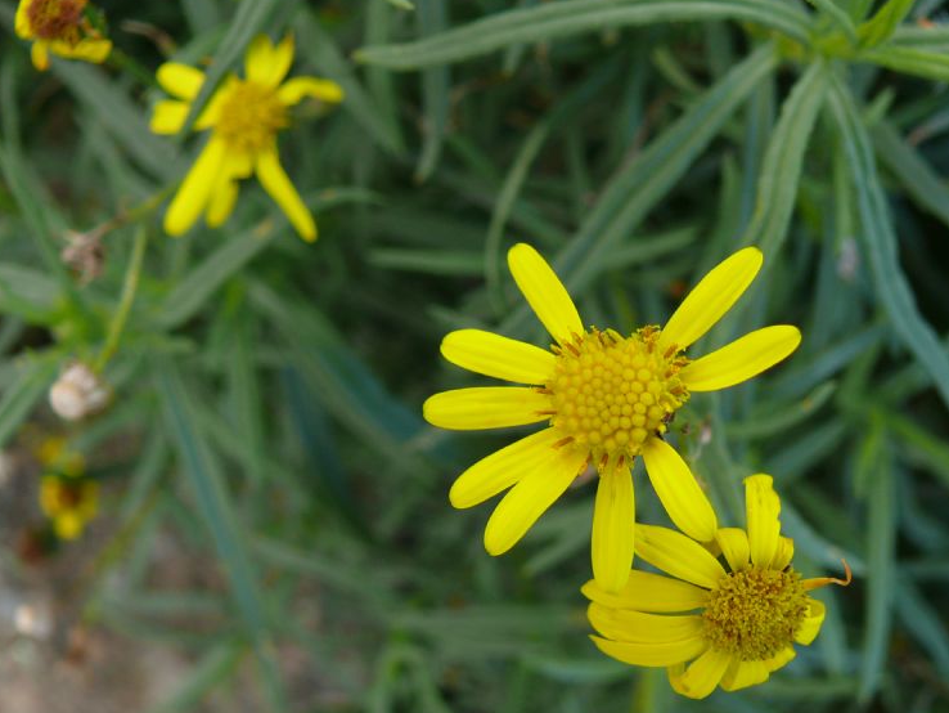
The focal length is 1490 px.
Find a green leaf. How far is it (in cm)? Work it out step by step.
Pixel: (592, 21)
Edges: (355, 55), (801, 13)
Apparent size = sqrt((801 - 355)**2 + (55 - 13)**2) = 448 px
True size ~ 4.2 cm
Depth = focal length * true size / apparent size = 1490 * 4.2 / 448 = 14.0 cm
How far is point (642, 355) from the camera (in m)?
0.128
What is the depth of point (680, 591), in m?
0.128
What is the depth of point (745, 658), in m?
0.125
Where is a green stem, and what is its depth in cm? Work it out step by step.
Pixel: (124, 301)
Edges: (98, 373), (145, 229)
Apparent size = sqrt((145 - 98)**2 + (373 - 229)**2) = 151 px
True size ~ 1.6 cm
Depth = focal length * true size / apparent size = 1490 * 1.6 / 151 = 15.8 cm
